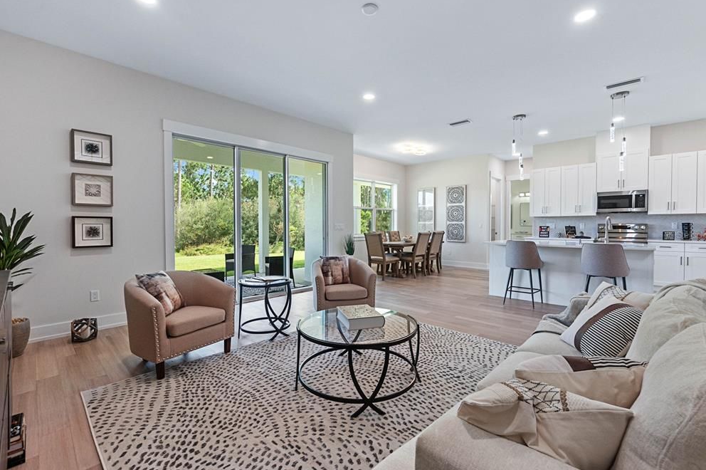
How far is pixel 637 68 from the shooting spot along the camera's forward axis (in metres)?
3.71

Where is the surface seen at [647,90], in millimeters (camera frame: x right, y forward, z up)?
(3883, 4337, 1900)

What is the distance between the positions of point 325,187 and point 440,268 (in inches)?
150

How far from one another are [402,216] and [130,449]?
29.1 ft

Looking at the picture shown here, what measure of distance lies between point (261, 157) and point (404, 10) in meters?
3.13

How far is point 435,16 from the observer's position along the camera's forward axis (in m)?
2.83

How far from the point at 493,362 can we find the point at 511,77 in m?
3.31

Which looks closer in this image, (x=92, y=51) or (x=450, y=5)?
(x=450, y=5)

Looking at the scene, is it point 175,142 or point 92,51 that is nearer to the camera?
point 92,51

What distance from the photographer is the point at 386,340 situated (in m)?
2.09

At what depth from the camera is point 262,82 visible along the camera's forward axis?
163 inches

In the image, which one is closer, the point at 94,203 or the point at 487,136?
the point at 94,203

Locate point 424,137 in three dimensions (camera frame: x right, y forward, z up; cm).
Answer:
(148, 683, 203)

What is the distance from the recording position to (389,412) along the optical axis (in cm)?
205

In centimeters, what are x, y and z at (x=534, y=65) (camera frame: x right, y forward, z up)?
(202, 367, 190)

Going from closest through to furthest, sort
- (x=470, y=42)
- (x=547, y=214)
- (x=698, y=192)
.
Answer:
(x=470, y=42)
(x=698, y=192)
(x=547, y=214)

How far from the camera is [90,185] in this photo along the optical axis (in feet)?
11.6

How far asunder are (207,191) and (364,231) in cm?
498

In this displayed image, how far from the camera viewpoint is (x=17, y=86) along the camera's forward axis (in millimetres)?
3135

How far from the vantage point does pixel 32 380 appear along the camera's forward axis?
246cm

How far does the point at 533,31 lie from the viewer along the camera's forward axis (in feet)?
9.94

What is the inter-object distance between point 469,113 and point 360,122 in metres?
1.83

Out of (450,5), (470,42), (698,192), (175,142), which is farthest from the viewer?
(698,192)
